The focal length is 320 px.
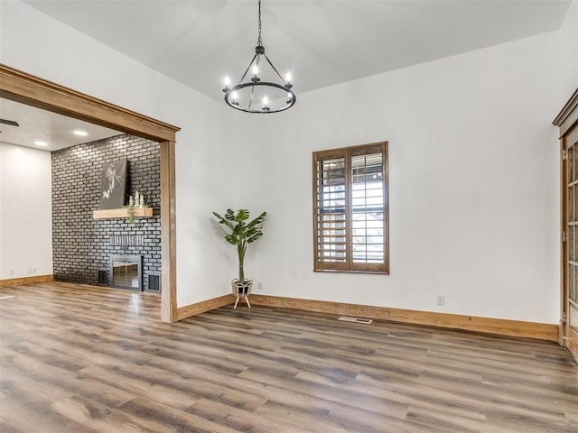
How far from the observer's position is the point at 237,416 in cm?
216

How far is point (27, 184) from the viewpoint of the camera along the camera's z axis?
305 inches

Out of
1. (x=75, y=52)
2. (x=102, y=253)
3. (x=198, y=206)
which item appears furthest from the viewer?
(x=102, y=253)

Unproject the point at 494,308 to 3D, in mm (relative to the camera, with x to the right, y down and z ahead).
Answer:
(2394, 1079, 3744)

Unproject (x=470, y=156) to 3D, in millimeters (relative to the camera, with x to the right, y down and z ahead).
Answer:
(2185, -725, 3877)

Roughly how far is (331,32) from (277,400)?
3.58 m

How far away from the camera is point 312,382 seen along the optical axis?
262 centimetres

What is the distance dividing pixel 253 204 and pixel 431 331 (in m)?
3.22

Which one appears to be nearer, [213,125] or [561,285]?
[561,285]

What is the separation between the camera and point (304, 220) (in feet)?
16.2

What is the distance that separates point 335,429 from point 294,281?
120 inches

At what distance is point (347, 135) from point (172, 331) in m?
3.53

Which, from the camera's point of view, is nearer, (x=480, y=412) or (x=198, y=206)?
(x=480, y=412)

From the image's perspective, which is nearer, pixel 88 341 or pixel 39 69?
pixel 39 69

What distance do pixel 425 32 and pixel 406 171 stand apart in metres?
1.60

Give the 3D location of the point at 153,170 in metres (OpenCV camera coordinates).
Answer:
(-2.66, -0.92, 6.33)

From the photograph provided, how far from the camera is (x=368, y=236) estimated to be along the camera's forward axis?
4449 millimetres

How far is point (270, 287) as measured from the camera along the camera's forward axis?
206 inches

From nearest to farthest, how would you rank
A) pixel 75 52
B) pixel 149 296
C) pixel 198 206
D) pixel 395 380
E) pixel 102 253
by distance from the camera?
pixel 395 380, pixel 75 52, pixel 198 206, pixel 149 296, pixel 102 253

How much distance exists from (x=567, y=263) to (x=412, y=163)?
193cm

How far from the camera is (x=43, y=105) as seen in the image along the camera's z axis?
3139 mm

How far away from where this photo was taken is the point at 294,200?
5047 mm

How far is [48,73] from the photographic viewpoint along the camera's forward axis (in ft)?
10.2
